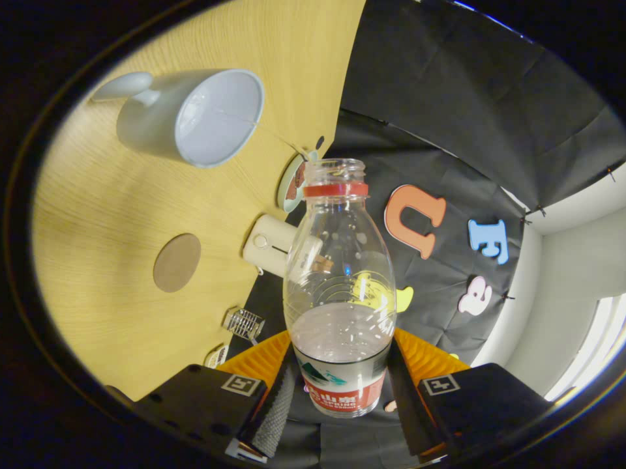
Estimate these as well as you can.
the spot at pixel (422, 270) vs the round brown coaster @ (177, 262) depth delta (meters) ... 0.576
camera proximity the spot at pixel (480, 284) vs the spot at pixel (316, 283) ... spot at pixel (316, 283)
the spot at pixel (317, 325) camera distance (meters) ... 0.089
